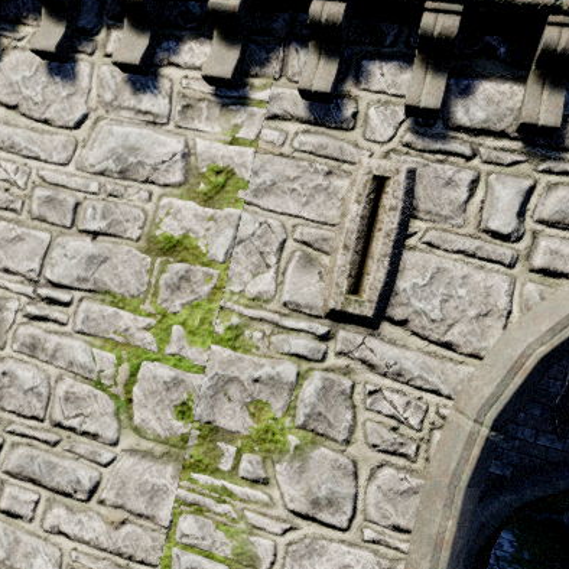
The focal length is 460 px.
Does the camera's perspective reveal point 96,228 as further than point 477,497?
Yes

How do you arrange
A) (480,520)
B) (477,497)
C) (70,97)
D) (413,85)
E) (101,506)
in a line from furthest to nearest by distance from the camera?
(480,520), (70,97), (101,506), (413,85), (477,497)

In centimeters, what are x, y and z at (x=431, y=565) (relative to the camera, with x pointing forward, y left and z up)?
(376, -124, -236)

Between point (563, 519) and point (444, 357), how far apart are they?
11.6 meters

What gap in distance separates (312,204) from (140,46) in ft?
7.93

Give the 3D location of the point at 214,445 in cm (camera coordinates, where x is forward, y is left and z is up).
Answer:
(455, 66, -157)

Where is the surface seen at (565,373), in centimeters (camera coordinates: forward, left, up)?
(438, -280, -88)

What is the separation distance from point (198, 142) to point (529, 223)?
3.27 metres

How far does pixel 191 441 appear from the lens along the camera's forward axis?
461 cm

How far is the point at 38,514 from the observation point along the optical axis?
16.5 ft

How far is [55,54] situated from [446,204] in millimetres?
4331

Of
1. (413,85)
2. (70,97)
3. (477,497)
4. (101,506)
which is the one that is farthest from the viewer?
(70,97)

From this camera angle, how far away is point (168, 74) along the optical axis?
16.2ft

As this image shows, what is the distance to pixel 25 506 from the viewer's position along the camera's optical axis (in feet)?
16.7

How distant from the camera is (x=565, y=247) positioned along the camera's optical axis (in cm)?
383

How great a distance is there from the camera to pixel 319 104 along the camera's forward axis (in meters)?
4.47

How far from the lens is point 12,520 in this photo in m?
5.11

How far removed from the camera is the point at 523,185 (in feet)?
13.0

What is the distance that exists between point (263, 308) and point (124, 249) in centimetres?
163

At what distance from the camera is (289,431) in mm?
4368

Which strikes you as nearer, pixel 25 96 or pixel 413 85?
pixel 413 85

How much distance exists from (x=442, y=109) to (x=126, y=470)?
185 inches

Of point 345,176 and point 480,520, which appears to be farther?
point 480,520
